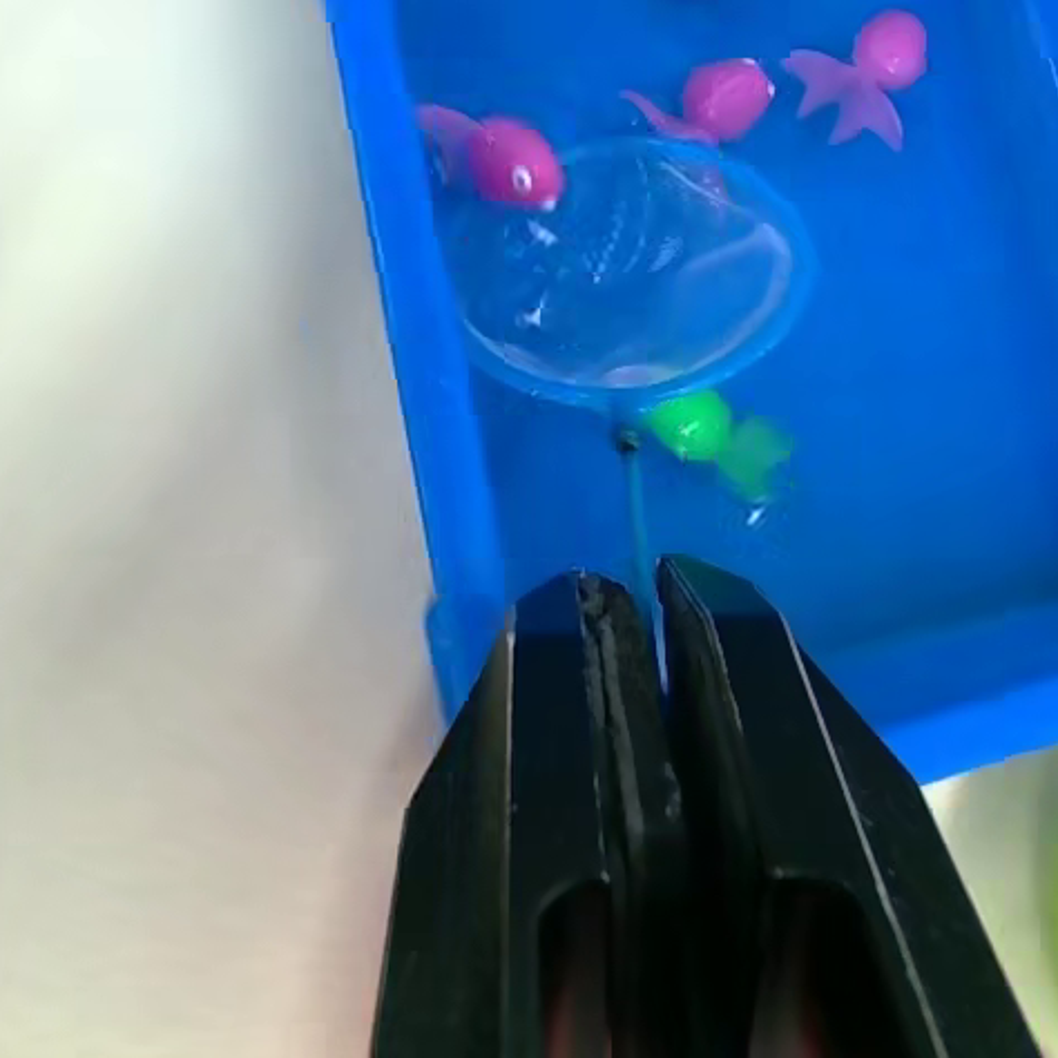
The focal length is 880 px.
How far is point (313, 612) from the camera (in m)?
0.184
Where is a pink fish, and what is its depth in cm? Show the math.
Location: (512, 159)
Edge pixels: (482, 196), (497, 117)
Size in pixels = √((497 - 482)² + (196 - 117)²) = 80 px
Actual size ≈ 1.7 cm
Distance from the camera = focal length × actual size / size in pixels = 880 × 1.7 / 80 = 18.7 cm
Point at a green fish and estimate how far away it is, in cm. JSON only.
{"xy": [715, 434], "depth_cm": 18.1}
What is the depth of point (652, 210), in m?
0.181
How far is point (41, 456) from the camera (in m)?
0.183
